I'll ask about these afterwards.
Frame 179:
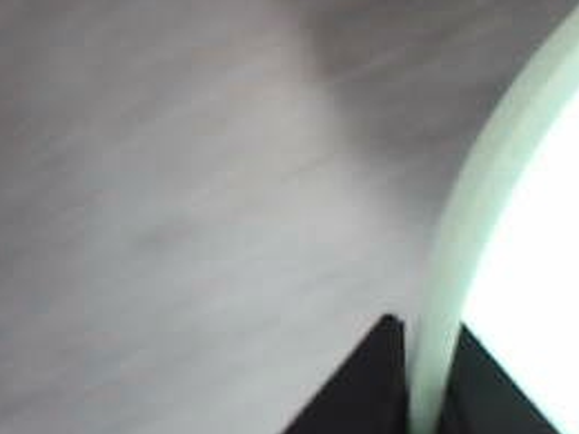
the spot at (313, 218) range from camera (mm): 200
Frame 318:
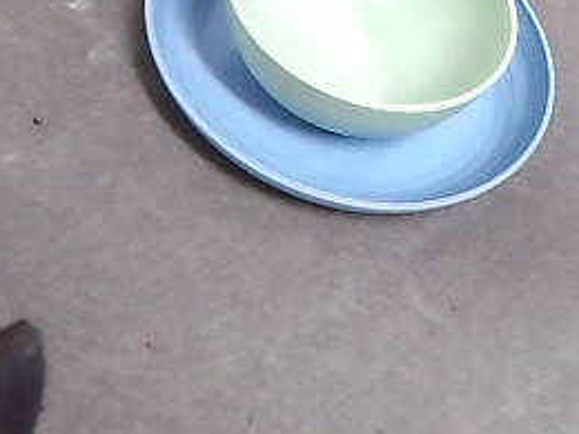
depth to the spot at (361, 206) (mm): 428
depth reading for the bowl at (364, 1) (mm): 512
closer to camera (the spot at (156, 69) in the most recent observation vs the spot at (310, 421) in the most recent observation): spot at (310, 421) in the most recent observation
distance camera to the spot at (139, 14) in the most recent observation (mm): 483
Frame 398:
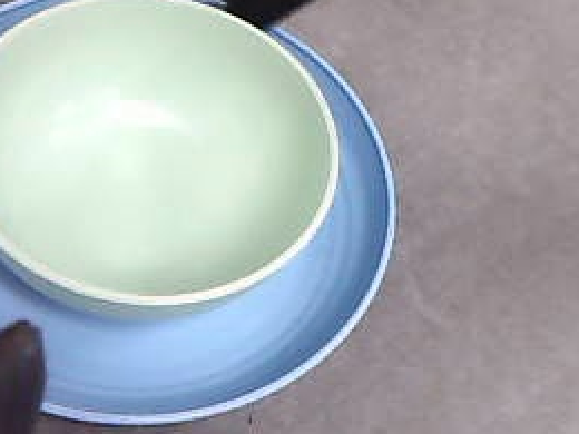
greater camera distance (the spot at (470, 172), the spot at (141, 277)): spot at (470, 172)
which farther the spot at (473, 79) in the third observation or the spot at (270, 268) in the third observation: spot at (473, 79) in the third observation
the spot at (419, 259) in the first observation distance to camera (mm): 204
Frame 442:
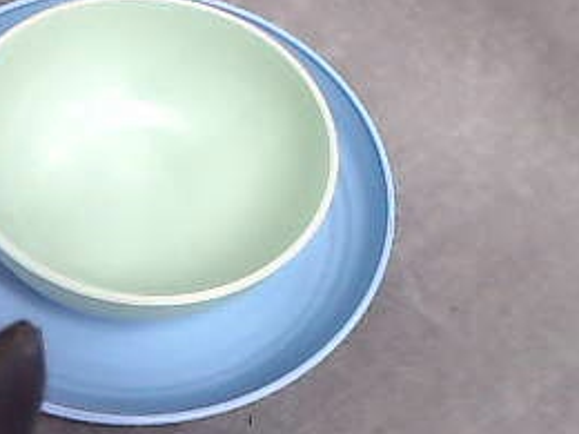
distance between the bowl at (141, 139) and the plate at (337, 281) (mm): 105
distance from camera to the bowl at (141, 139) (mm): 444
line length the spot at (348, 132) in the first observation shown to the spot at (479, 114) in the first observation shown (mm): 26
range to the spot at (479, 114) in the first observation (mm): 197
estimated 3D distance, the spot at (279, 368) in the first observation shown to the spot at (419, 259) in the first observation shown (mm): 35
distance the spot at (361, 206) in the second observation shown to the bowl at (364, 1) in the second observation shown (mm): 136
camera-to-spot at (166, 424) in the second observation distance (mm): 385
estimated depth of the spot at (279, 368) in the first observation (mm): 208
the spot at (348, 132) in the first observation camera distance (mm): 196
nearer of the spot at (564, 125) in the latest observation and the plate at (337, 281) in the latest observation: plate at (337, 281) in the latest observation
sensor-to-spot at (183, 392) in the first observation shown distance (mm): 208
